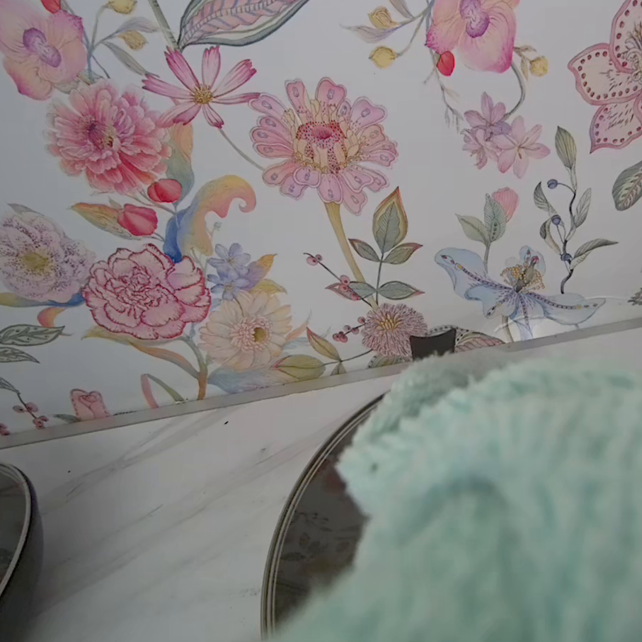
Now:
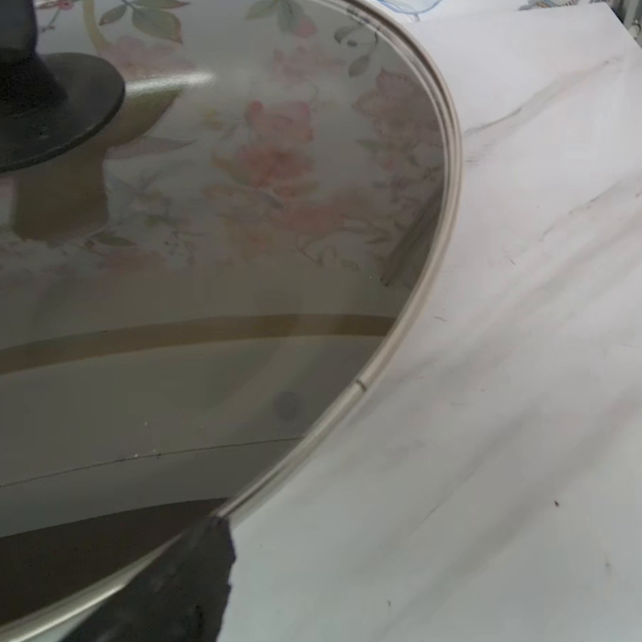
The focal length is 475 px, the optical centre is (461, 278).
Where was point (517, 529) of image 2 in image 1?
out of view
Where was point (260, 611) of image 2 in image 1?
out of view
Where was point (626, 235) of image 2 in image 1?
out of view
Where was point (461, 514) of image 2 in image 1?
out of view
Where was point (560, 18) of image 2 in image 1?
out of view
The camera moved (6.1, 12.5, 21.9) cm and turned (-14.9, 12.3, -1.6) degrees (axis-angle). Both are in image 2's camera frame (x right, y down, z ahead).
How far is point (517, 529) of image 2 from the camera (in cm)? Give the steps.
Same point in image 1: out of view, so can't triangulate
Estimated depth ≈ 19.5 cm
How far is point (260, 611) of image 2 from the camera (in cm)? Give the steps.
Same point in image 1: out of view, so can't triangulate
Estimated depth ≈ 17.7 cm
